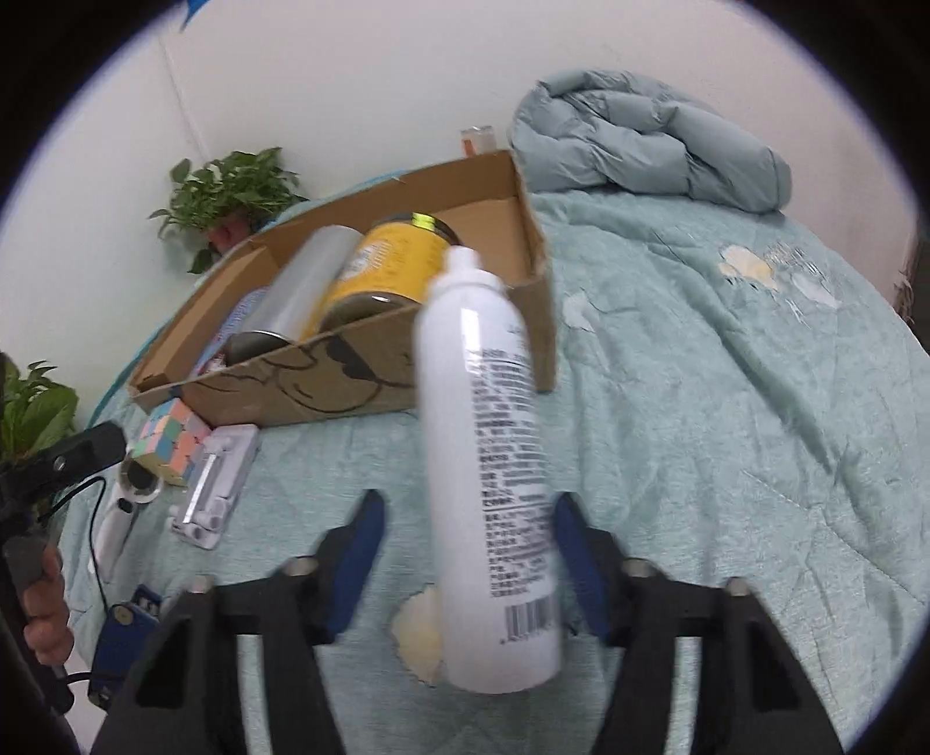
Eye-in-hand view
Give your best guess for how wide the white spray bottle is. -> 4.0 centimeters
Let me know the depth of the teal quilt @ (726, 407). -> 16.9 centimeters
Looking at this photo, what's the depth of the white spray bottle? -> 11.1 centimeters
